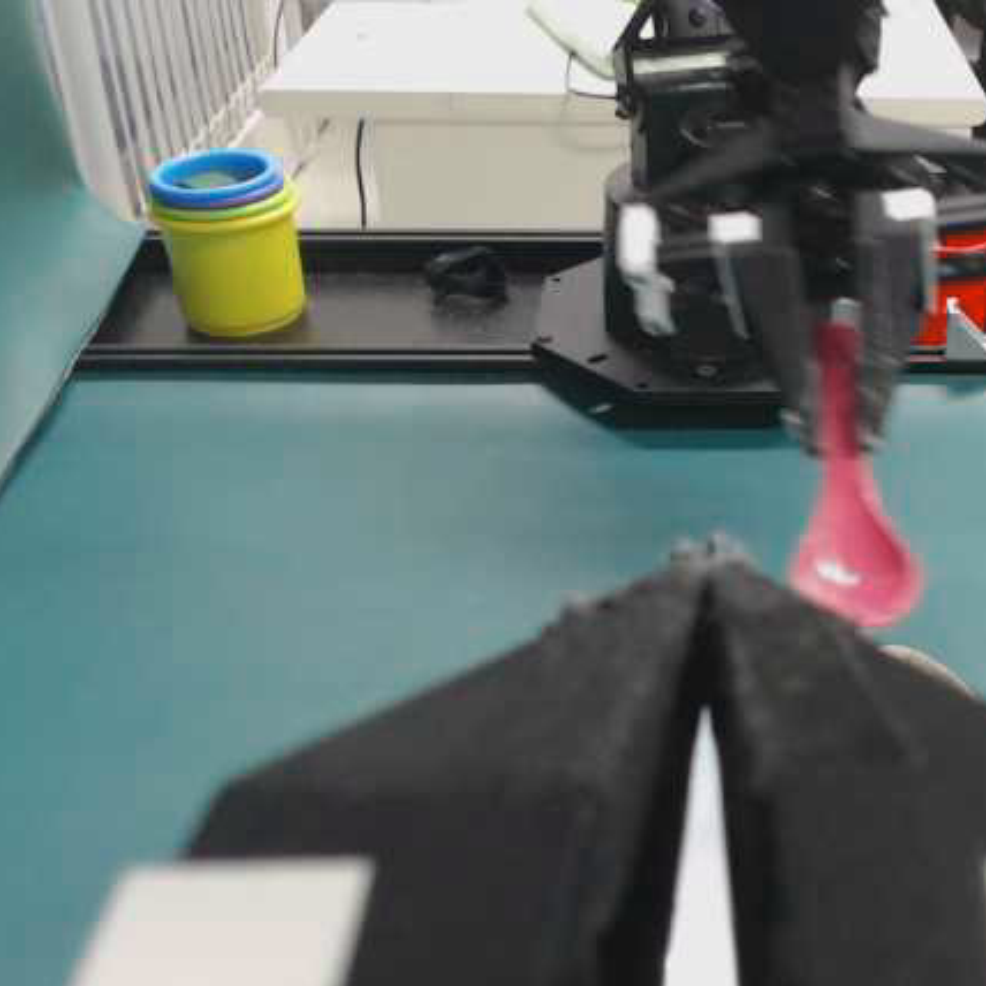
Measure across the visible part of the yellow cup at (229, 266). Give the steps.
Real size ≈ 6.9 cm
Opposite edges: (173, 276), (301, 255)
Size in the image = √((301 - 173)² + (276 - 255)²) = 130 px
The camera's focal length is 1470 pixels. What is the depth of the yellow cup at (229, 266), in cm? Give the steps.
Distance = focal length × real size / size in the image = 1470 × 6.9 / 130 = 78.0 cm
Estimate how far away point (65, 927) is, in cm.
46.2
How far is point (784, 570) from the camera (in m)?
0.62
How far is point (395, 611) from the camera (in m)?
0.60
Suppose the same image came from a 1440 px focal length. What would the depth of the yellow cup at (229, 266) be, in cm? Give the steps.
Distance = focal length × real size / size in the image = 1440 × 6.9 / 130 = 76.4 cm
